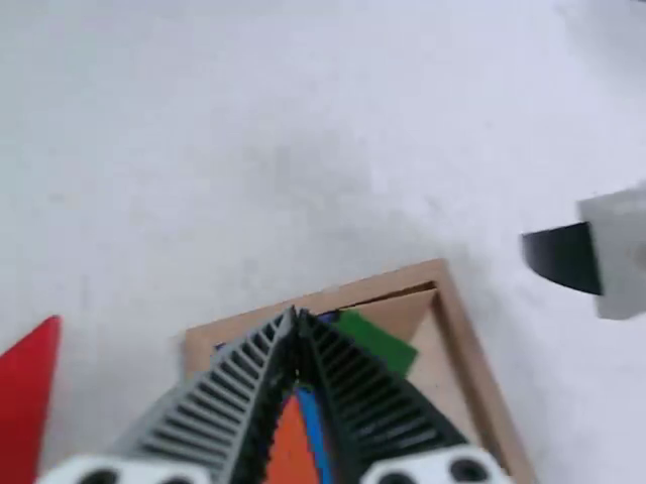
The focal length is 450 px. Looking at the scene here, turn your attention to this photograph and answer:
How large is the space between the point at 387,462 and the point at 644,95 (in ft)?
1.072

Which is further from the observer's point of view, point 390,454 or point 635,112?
point 635,112

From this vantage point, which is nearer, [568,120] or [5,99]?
[5,99]

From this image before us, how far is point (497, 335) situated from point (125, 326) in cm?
16.5

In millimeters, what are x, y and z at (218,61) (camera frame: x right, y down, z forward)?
(-60, -106, 262)

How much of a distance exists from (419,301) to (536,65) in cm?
19.3

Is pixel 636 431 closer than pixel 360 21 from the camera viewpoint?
Yes

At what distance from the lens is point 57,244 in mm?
203

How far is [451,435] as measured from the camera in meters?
0.083

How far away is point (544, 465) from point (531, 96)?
209 mm

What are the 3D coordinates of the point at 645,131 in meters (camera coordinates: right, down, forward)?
(0.199, -0.071, 0.282)

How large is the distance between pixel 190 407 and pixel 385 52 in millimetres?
254

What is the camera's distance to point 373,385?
9.5 cm

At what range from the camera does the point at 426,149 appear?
0.254m

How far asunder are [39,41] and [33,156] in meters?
0.079

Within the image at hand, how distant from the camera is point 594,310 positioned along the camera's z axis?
0.225 m

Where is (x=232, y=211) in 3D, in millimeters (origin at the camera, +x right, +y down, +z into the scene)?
(-44, -17, 222)

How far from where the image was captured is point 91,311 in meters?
0.192

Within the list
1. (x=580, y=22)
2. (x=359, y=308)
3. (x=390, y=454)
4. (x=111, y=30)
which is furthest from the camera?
(x=580, y=22)

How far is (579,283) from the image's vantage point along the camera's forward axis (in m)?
0.152

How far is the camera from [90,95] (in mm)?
240

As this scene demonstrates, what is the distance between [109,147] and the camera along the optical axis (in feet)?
0.747

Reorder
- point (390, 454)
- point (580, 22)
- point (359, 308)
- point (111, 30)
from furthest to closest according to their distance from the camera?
point (580, 22) → point (111, 30) → point (359, 308) → point (390, 454)
